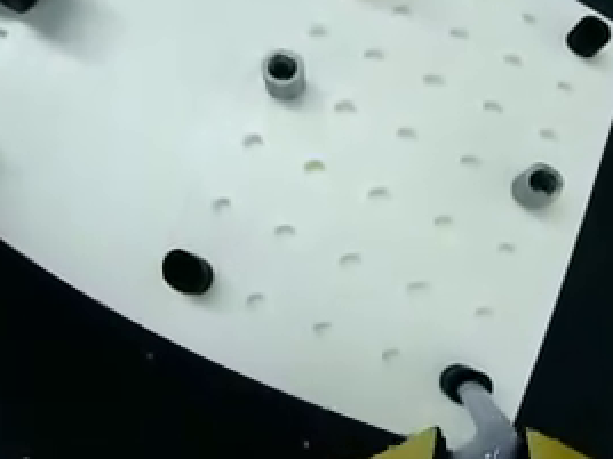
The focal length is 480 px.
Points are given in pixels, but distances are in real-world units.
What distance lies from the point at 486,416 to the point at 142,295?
98 mm

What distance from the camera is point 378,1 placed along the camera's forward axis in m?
0.144

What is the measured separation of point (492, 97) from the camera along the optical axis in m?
0.137

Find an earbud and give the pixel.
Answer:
(474, 428)

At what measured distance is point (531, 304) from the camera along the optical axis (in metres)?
0.126

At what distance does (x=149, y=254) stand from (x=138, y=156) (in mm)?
29

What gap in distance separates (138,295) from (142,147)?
43 millimetres

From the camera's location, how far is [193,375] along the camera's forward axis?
0.137m

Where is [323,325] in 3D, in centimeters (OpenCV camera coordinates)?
(0.4, 2.6, 12.9)

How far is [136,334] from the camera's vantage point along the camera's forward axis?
140 mm

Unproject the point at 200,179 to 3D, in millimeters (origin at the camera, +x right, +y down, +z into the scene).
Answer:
(-32, -14, 138)

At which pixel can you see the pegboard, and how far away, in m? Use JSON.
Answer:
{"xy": [394, 101], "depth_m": 0.138}

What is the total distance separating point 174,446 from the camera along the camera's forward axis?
0.442 feet

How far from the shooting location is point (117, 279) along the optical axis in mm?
136

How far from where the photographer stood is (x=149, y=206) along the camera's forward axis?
0.454 feet

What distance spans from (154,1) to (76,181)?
64mm
